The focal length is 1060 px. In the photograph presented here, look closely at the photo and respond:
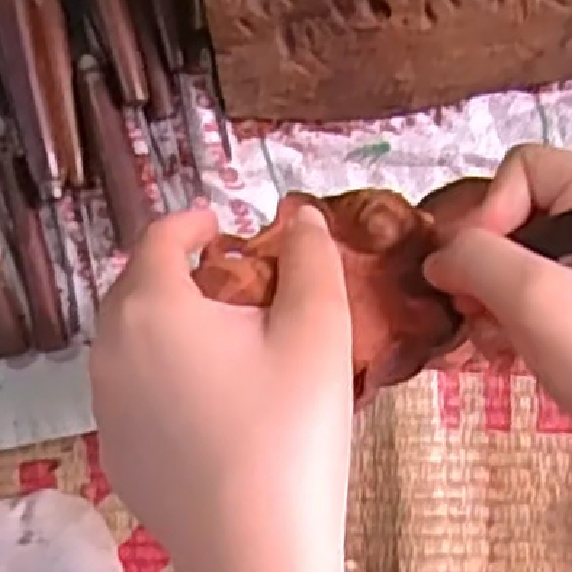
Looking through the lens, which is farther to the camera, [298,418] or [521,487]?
[521,487]

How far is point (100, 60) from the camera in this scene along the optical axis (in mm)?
579

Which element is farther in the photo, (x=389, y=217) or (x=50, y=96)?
(x=50, y=96)

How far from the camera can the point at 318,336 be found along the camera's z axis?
0.302m

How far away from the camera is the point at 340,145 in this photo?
0.573m

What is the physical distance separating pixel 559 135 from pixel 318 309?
29.5 cm

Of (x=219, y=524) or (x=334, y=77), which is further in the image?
(x=334, y=77)

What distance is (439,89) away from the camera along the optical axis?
1.843 ft

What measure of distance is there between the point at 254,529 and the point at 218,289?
78 mm

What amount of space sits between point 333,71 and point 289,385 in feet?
0.971

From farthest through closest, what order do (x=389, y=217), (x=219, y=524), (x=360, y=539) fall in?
(x=360, y=539) → (x=389, y=217) → (x=219, y=524)

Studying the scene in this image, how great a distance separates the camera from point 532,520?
55.1 centimetres

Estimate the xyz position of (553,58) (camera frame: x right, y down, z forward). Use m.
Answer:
(0.136, -0.114, 0.546)

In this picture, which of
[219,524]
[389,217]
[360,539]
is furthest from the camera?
[360,539]

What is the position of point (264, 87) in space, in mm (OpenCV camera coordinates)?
(-11, -103, 558)

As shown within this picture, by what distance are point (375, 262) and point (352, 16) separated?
0.672 feet

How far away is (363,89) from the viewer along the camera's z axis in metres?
0.560

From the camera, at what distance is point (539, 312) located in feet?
1.059

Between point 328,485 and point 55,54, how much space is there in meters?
0.364

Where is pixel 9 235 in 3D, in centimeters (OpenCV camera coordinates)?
(-15.2, -2.7, 58.5)

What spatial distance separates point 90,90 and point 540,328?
33.3cm

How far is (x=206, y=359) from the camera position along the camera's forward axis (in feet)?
0.974

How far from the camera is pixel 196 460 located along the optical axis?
28.8cm
